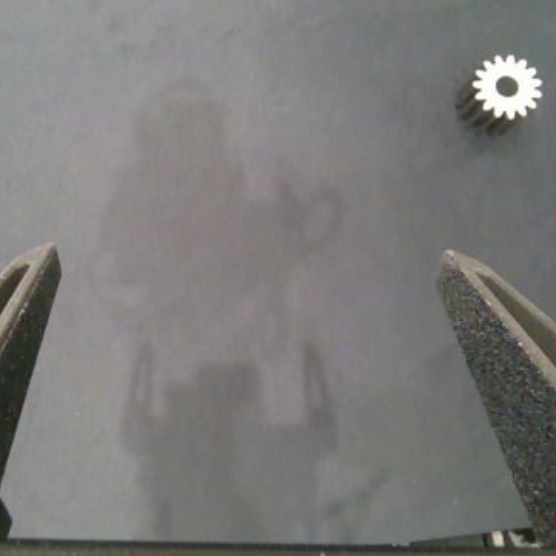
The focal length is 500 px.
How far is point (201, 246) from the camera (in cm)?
32.8
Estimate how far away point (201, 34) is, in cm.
34.7
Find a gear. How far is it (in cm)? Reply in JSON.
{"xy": [496, 98], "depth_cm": 31.1}
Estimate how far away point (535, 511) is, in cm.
8.7
